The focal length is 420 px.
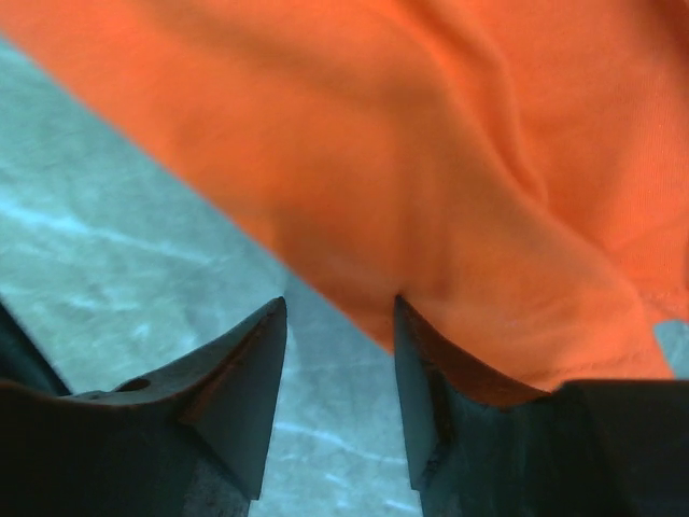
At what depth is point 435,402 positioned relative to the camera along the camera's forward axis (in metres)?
0.069

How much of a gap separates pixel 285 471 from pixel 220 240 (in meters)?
0.149

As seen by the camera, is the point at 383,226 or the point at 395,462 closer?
the point at 383,226

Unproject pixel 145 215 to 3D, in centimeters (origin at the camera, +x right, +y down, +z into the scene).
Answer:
(-6.7, -1.3, 13.7)

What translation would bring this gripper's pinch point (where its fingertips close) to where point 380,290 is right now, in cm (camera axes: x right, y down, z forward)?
(1.5, -0.6, 0.1)

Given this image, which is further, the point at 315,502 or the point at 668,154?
the point at 315,502

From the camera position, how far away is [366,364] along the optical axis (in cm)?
17.5

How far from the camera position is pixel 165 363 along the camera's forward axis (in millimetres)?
179

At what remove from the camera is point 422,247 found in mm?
138

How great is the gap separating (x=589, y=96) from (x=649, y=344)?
0.316 feet

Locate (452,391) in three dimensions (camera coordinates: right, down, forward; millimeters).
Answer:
(16, 22, 69)

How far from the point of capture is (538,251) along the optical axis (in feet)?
0.440

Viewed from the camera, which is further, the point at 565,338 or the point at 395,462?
the point at 395,462

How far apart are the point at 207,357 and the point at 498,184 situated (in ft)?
0.297

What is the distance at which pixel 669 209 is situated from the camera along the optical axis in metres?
0.130

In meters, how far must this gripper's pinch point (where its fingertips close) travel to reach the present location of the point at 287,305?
0.021

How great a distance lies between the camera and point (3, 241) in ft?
0.474

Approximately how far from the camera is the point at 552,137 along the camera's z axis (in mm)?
117

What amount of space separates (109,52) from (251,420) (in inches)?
3.91

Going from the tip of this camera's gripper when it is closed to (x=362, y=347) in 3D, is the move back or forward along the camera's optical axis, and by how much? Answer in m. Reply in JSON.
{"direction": "forward", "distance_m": 0.020}

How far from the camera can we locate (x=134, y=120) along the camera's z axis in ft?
0.387

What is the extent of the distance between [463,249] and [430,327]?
3.5 centimetres

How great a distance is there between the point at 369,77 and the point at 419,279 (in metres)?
0.068

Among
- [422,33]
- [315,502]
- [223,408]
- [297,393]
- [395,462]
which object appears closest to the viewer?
[223,408]

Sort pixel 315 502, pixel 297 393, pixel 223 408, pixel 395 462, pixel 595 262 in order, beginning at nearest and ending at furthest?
pixel 223 408
pixel 595 262
pixel 297 393
pixel 395 462
pixel 315 502

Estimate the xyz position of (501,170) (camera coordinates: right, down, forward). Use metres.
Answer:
(0.042, -0.024, 0.119)

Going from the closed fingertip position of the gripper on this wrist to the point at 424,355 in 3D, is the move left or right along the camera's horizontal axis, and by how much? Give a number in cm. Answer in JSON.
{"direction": "right", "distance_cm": 2.1}
